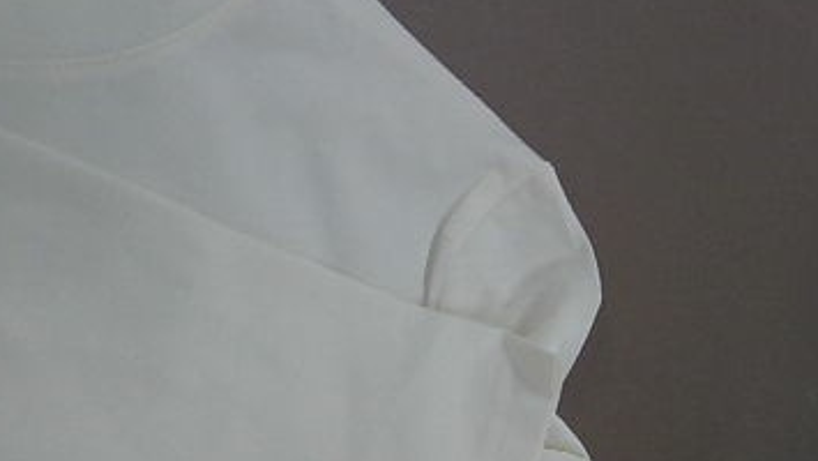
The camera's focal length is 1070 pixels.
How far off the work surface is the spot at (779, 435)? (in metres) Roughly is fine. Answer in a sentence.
It's 0.00 metres up.
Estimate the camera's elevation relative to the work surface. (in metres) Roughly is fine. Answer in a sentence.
It's 0.29 metres up.
